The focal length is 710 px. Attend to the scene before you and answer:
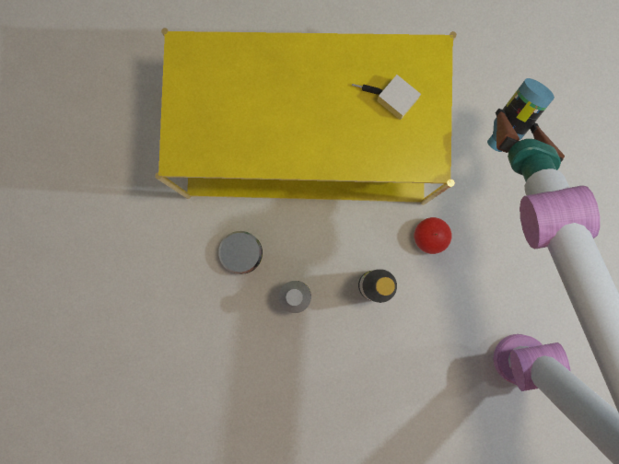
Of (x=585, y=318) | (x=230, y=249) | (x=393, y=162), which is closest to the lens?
(x=585, y=318)

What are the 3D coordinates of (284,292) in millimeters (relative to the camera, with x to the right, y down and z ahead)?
(-47, 111, 1302)

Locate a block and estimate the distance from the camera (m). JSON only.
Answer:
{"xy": [398, 97], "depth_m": 1.120}

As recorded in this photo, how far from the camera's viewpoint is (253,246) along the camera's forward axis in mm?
1382

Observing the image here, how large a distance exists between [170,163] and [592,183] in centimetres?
83.1

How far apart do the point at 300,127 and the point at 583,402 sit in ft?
1.949

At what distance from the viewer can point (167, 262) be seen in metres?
1.415

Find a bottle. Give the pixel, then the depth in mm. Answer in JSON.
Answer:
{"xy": [378, 285], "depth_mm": 1181}

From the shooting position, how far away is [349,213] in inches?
55.95

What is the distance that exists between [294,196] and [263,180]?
0.225 feet

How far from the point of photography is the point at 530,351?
125.4 centimetres

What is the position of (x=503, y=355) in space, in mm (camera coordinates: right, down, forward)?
(368, 236, 1367)

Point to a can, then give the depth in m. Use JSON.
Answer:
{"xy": [240, 252], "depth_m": 1.381}

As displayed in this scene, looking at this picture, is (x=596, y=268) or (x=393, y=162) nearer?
(x=596, y=268)

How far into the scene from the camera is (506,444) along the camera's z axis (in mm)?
1390

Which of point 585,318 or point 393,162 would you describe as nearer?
point 585,318

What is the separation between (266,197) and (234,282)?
0.182 metres

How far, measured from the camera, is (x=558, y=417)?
1.393 m

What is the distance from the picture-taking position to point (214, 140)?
45.20 inches

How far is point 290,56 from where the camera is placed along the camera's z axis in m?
1.157
